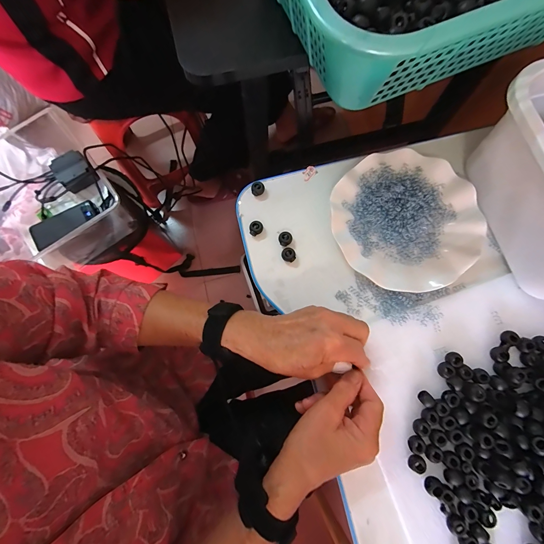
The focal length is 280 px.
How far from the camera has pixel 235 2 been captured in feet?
1.10

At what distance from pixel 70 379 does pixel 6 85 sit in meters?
1.42

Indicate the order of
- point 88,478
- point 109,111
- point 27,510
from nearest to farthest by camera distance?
point 27,510
point 88,478
point 109,111

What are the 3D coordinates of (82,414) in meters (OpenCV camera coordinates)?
(-0.158, 0.119, 0.235)

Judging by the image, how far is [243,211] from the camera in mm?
382

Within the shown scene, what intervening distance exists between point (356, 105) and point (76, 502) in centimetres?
42.5

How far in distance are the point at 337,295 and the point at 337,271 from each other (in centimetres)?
3.1

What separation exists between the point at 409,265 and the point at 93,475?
0.39 metres

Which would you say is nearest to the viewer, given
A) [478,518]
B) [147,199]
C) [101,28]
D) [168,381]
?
[478,518]

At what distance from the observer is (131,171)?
0.92 meters

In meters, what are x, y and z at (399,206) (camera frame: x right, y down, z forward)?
(0.159, -0.082, 0.352)

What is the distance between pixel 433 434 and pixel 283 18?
51.2 centimetres

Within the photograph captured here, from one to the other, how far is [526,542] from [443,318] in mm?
240

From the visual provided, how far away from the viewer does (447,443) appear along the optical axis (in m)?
0.31

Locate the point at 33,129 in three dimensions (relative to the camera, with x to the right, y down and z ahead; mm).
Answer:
(-980, -585, 1156)

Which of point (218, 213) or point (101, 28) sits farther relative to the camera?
point (218, 213)

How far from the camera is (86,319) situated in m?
0.29

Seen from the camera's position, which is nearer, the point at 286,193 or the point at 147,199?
the point at 286,193

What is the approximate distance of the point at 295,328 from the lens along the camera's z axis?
0.28 m

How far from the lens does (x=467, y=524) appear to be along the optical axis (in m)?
0.29

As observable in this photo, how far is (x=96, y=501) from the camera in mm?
236

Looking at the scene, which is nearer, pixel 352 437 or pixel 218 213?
pixel 352 437

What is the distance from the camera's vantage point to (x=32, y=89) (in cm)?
55.8
